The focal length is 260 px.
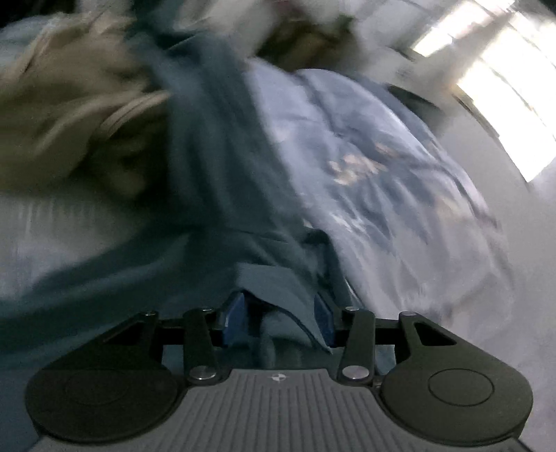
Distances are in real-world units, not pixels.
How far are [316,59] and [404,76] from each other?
0.466 m

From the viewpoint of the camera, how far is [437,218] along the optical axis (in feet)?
1.738

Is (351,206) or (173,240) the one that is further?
(351,206)

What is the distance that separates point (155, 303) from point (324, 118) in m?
0.671

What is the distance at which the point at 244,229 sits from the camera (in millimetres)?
220

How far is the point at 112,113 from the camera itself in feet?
0.481

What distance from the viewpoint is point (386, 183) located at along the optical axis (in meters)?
0.582

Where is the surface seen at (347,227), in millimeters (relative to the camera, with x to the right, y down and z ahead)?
(125, -13, 457)

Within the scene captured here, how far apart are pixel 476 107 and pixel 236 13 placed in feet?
3.627

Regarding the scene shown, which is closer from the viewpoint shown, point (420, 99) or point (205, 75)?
point (205, 75)

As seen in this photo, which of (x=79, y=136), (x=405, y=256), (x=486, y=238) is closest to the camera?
(x=79, y=136)

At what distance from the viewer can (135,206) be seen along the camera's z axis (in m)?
0.212

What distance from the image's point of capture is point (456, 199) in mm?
567

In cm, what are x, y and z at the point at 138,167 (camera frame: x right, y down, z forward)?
(-11.4, -5.5, 18.7)

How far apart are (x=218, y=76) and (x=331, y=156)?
0.386 metres

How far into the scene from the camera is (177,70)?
7.25 inches

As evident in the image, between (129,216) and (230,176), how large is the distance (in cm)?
9.7

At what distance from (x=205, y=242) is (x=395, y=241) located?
40.8 centimetres

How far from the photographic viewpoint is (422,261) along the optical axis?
1.588 feet

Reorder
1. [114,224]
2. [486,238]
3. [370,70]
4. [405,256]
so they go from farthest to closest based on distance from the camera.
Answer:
[370,70] > [486,238] > [405,256] > [114,224]

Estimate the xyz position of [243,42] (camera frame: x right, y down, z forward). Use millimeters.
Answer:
(-146, -809, 872)

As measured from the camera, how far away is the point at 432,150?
2.662ft

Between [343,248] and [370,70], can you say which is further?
[370,70]
